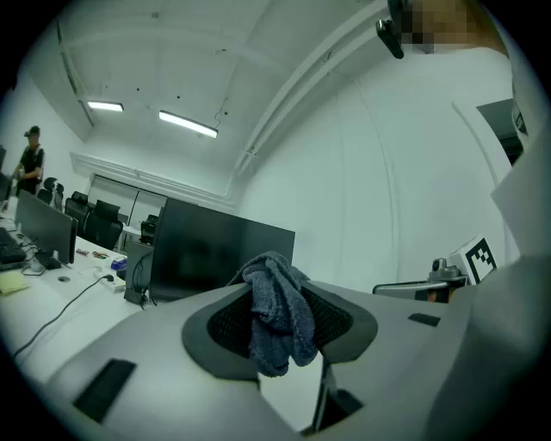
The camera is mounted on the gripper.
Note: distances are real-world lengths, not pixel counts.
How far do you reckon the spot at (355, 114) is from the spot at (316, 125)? 0.56 m
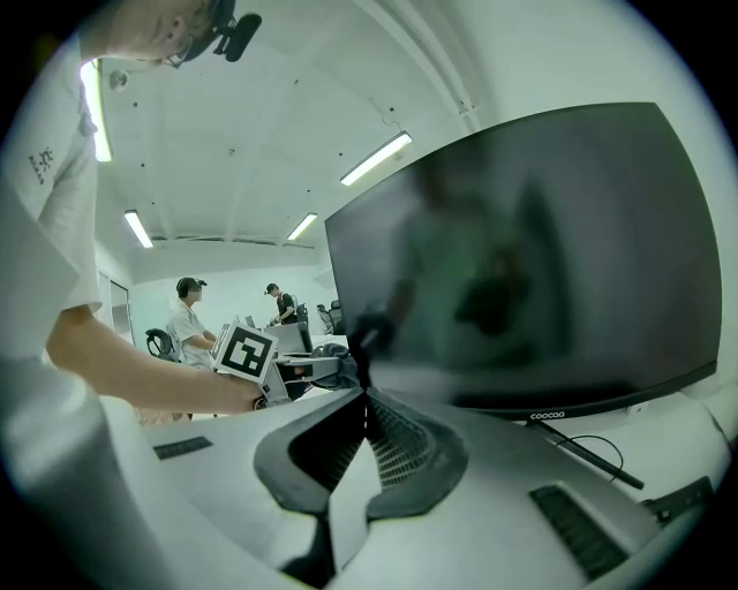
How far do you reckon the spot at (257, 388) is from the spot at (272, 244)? 5.25 m
